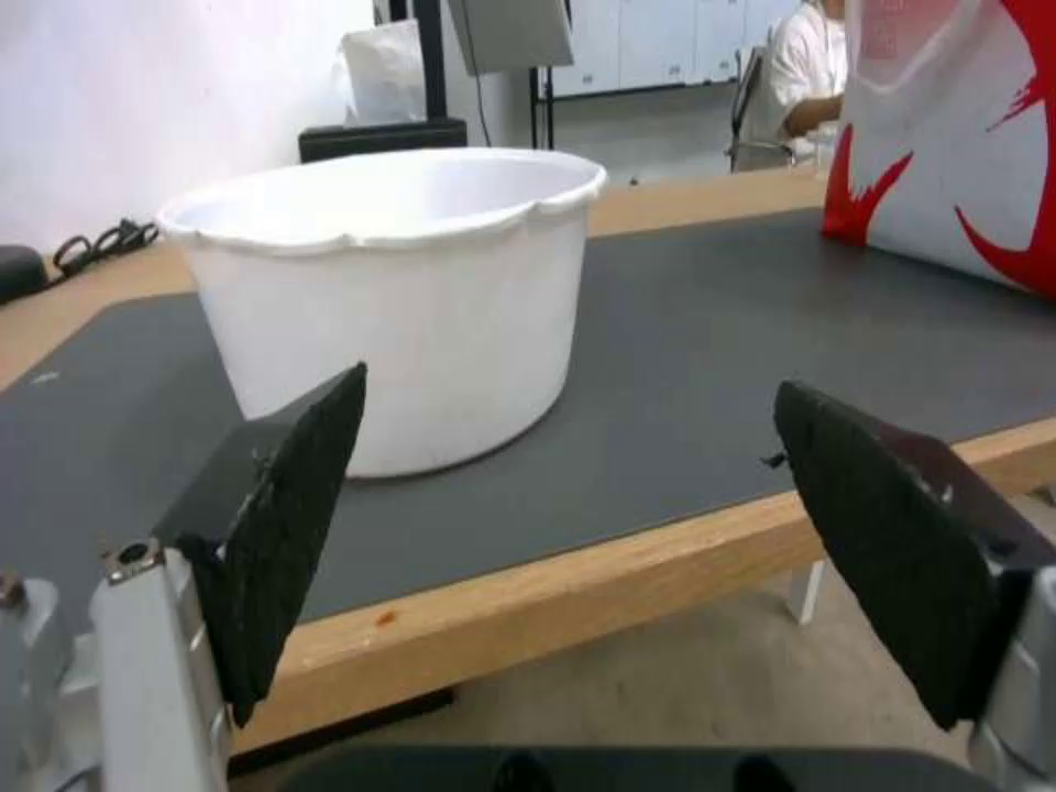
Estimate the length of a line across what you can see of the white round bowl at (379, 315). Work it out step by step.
True size ≈ 18.0 cm
Endpoints: (214, 339), (579, 287)
Size in pixels = √((579 − 214)² + (339 − 287)²) = 369 px
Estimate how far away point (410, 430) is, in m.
0.248
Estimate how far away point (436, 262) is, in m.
0.218
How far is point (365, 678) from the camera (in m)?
0.185
